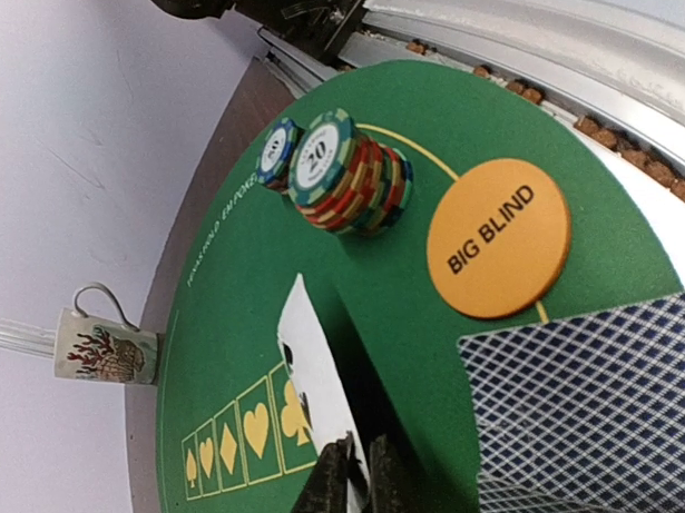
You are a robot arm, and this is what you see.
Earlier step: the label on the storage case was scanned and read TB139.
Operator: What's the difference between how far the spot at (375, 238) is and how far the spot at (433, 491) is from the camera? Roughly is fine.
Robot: 5 cm more distance.
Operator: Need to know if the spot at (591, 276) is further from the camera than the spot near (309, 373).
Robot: nope
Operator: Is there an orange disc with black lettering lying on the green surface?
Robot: Yes, an orange disc with black lettering is lying there.
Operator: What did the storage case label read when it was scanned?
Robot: It read TB139
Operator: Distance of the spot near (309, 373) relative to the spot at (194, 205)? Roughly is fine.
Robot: ~38 cm
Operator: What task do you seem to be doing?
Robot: Handling a playing card
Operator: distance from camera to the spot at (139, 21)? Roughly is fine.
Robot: It's 39 cm away.
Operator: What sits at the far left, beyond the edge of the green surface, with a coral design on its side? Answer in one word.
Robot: Mug
